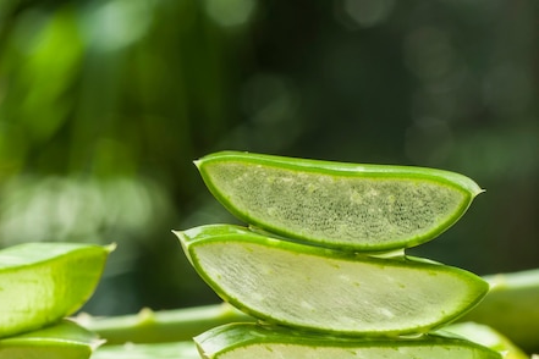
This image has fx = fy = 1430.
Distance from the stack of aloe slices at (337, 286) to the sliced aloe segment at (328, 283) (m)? About 0.002 metres
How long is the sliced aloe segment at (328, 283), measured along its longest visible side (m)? About 0.060 metres
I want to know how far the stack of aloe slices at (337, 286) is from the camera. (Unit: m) About 0.301 metres
